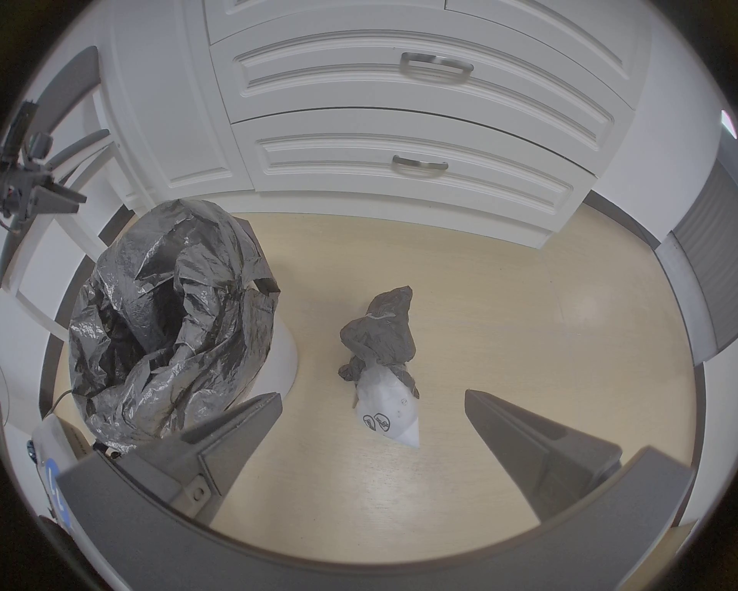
depth at the surface at 542,308: 0.37 m.
range to the surface at 196,357: 0.08 m.
measured distance the surface at 484,136 to the surface at 409,346: 0.38 m.
farther target (the surface at 409,346, the surface at 421,179): The surface at 421,179.
which farther the surface at 484,136 or the surface at 313,476: The surface at 484,136.
